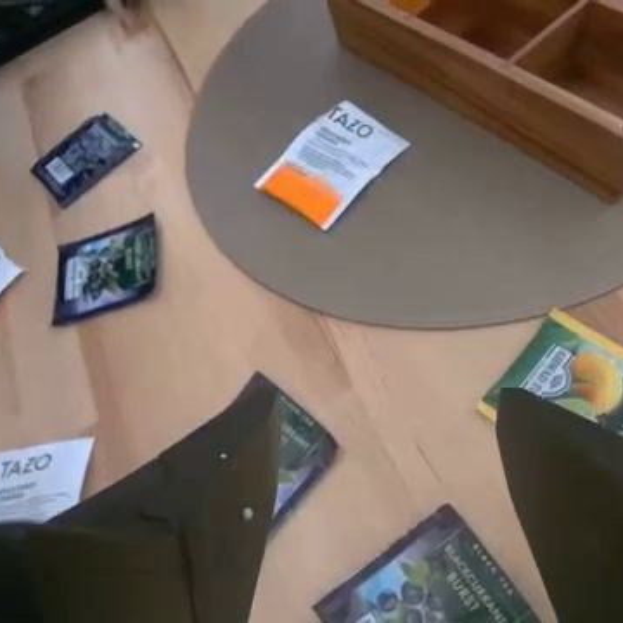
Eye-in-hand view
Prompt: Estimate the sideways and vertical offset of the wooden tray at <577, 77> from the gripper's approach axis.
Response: right 12.9 cm and up 7.2 cm

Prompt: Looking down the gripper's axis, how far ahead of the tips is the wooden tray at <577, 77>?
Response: 27.0 cm

